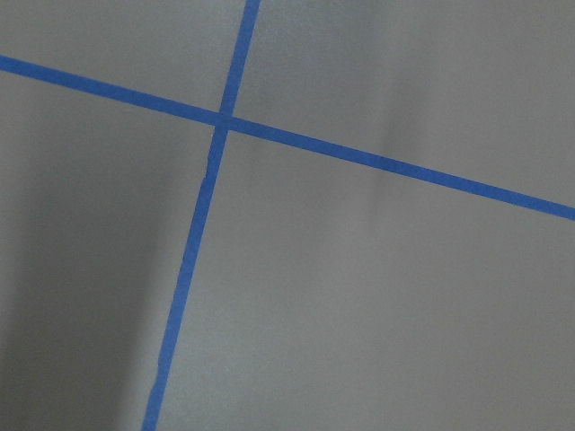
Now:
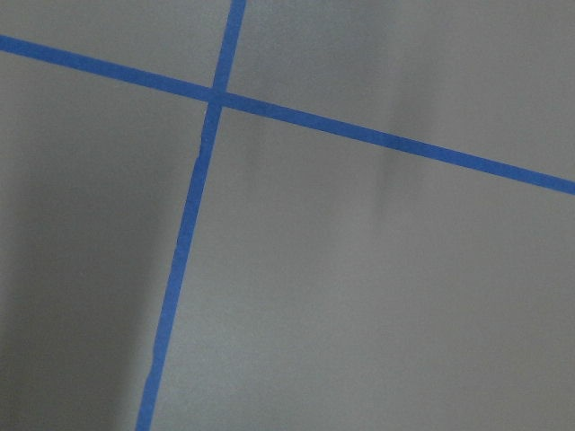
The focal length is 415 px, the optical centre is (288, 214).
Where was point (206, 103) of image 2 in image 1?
[213, 127]
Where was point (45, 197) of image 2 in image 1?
[58, 214]
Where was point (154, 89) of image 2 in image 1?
[163, 113]
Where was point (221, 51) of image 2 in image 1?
[228, 78]
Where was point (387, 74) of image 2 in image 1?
[384, 101]
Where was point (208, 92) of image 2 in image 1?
[216, 116]
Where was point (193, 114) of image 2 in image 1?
[201, 137]
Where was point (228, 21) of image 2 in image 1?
[235, 50]
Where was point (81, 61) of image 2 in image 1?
[95, 86]
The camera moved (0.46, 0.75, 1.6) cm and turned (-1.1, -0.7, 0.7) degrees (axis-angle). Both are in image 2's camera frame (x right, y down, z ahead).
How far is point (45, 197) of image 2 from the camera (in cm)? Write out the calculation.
Match in image 1: (58, 214)
Lens distortion: small
Without the rotation = (58, 214) rotated by (1.1, 0.7, -0.7) degrees = (65, 209)
Parallax in x = 65 - 45 = 20 px
Pixels from centre = 65 - 288 = -223 px
Depth = (focal length × move right - pixels from centre × move ahead) / parallax = (415 × 0.46 - (-223) × 1.6) / 20 = (190.9 - (-356.8)) / 20 = 547.7 / 20 = 27.4 cm
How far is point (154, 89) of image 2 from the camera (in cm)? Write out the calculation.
Match in image 1: (163, 113)
Lens distortion: small
Without the rotation = (163, 113) rotated by (1.1, 0.7, -0.7) degrees = (167, 106)
Parallax in y = 106 - 89 = 17 px
Pixels from centre = 106 - 214 = -108 px
Depth = (focal length × move down - pixels from centre × move ahead) / parallax = (415 × 0.75 - (-108) × 1.6) / 17 = (311.25 - (-172.8)) / 17 = 484.05 / 17 = 28.5 cm
